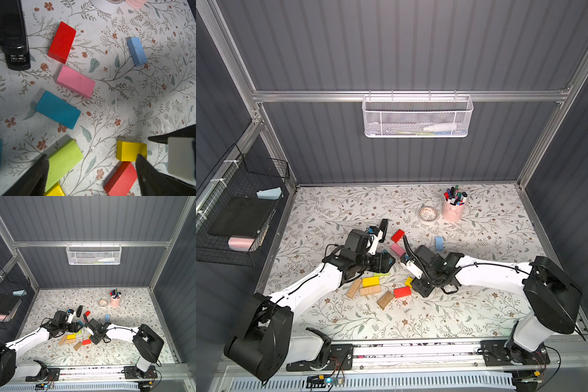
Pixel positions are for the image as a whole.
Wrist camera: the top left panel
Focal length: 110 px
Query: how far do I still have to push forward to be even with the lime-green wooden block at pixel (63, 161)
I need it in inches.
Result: ~1.4 inches
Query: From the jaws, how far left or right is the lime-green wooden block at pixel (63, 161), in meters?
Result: Left: 0.038 meters
